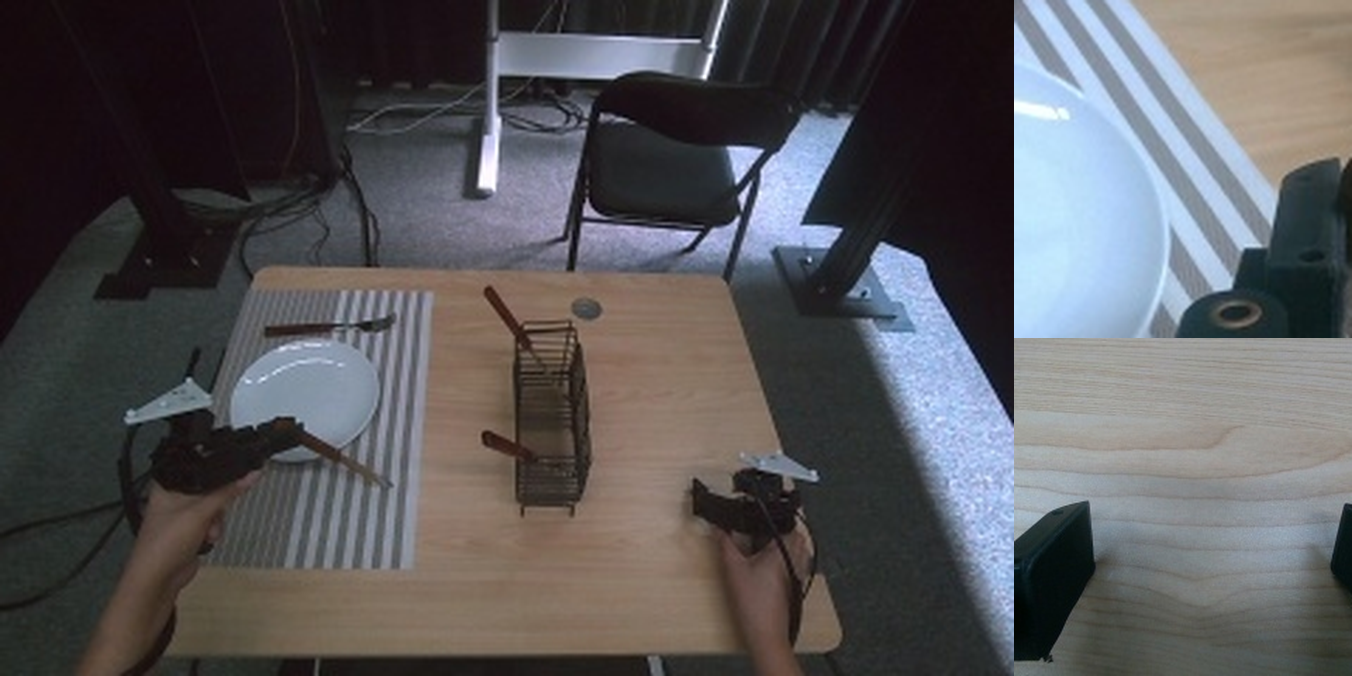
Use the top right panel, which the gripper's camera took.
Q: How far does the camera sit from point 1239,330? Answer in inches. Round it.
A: ~3 in
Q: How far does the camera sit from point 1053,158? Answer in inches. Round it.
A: ~12 in
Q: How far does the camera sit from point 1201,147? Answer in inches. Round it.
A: ~13 in
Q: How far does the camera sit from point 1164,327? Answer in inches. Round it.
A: ~10 in
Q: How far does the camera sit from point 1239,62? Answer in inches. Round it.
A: ~15 in
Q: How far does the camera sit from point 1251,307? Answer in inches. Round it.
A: ~3 in
